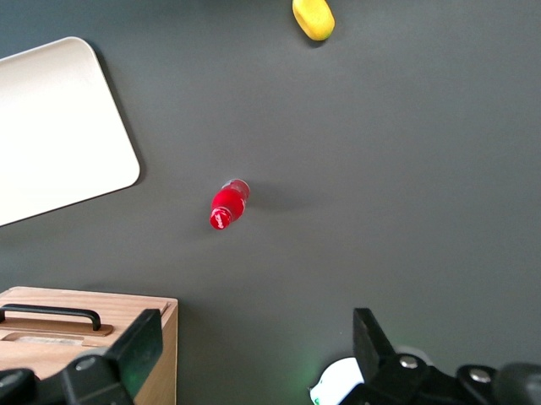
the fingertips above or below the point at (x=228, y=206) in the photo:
below
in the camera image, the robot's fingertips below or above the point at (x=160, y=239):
below
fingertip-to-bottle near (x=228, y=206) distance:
32 centimeters
